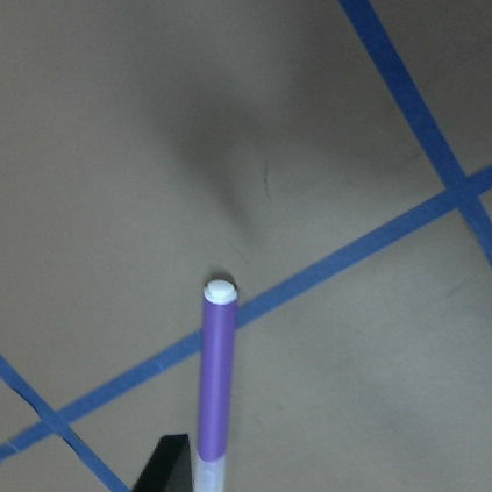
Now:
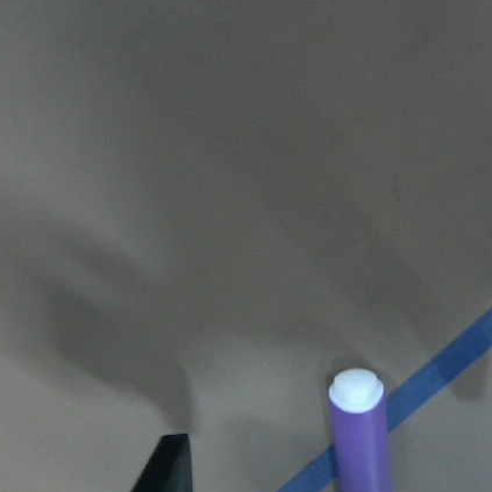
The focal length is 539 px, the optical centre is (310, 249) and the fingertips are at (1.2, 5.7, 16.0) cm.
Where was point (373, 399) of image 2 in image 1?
[228, 298]
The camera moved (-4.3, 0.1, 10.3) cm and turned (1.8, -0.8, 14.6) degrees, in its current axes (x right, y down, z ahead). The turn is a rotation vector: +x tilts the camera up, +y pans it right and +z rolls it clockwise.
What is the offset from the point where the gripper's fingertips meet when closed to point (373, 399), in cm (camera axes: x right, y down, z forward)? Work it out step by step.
In image 1: (228, 298)
Lens distortion: small
Corrected for the turn = (228, 298) rotated by (-1.8, 0.8, -14.6) degrees = (252, 333)
Disparity in x = 252 - 373 = -121 px
Pixels from centre = 252 - 310 = -58 px
Depth = (focal length · move right - pixels from centre · move ahead) / disparity = (539 · (-4.3) - (-58) · 10.3) / (-121) = (-2317.7 - (-597.4)) / (-121) = -1720.3 / (-121) = 14.2 cm
Right of the camera = (x - centre x) · depth / focal length = (373 - 310) · 14.2 / 539 = 1.7 cm
Down from the camera = (y - centre y) · depth / focal length = (399 - 249) · 14.2 / 539 = 4.0 cm
From the fingertips = (right, down, depth) - fingertips = (1.7, 4.0, 14.2) - (1.2, 5.7, 16.0) = (0.5, -1.7, -1.8) cm
Between the fingers? no
